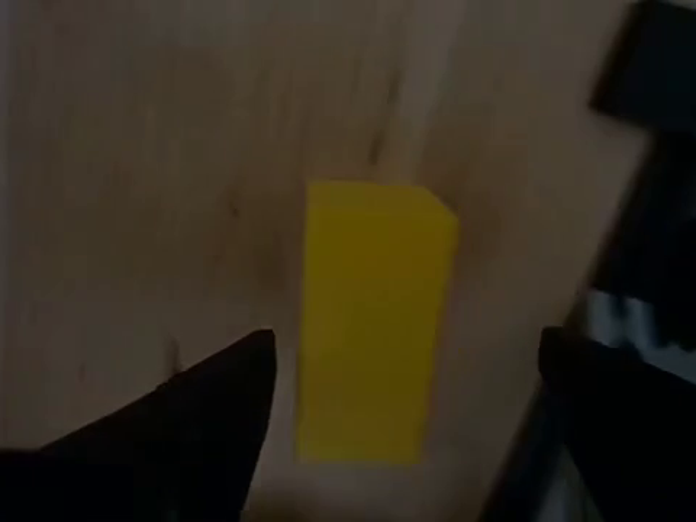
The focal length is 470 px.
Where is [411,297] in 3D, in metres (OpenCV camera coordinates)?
(0.013, 0.008, 0.099)

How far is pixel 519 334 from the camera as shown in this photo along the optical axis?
13.9cm

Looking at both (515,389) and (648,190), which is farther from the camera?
(515,389)

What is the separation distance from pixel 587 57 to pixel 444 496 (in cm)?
14.4

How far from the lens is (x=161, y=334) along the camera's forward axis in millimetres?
132

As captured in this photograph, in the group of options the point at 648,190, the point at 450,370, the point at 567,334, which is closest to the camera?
the point at 567,334

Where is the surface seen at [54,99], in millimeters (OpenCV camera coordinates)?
(-66, -37, 109)

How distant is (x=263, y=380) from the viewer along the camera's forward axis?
9.5 cm

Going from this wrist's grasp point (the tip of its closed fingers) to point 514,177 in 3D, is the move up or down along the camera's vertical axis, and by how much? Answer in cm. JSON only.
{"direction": "up", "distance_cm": 4.2}

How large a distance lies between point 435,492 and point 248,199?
4.65 inches

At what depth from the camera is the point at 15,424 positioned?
0.140 metres

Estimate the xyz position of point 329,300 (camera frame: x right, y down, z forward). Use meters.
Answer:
(-0.004, 0.008, 0.098)

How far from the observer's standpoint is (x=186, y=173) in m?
0.116

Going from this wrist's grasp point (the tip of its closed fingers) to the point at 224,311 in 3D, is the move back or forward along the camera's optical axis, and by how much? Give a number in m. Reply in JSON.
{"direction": "forward", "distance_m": 0.022}

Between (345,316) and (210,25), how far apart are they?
2.78 inches

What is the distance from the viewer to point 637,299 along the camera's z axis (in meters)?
0.132

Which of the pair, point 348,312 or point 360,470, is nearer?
point 348,312

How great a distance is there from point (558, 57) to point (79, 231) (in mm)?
126

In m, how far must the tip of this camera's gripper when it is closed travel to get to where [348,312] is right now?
0.020

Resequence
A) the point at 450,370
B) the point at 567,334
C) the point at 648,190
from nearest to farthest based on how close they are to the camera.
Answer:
the point at 567,334 → the point at 648,190 → the point at 450,370

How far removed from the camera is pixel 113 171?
11.5 cm

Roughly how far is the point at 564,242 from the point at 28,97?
138 millimetres

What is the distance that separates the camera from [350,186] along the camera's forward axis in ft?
0.376

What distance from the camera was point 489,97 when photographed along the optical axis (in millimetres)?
114

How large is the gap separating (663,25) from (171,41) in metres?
0.112

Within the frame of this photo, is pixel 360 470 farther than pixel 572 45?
Yes

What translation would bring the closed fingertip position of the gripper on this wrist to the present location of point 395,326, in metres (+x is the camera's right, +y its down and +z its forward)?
(-0.005, -0.006, -0.008)
